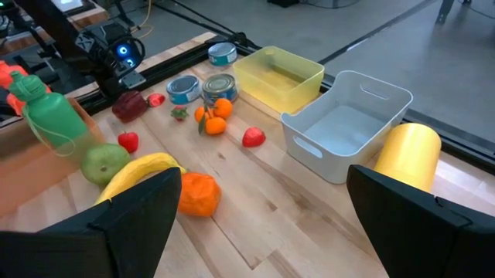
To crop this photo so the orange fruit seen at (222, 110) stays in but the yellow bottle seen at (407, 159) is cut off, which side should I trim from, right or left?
right
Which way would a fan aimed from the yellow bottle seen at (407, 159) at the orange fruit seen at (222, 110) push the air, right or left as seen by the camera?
left
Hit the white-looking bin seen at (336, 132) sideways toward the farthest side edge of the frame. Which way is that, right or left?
left
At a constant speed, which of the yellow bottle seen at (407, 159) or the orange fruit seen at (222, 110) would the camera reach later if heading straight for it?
the orange fruit
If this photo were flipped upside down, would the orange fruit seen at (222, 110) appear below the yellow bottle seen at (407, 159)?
yes
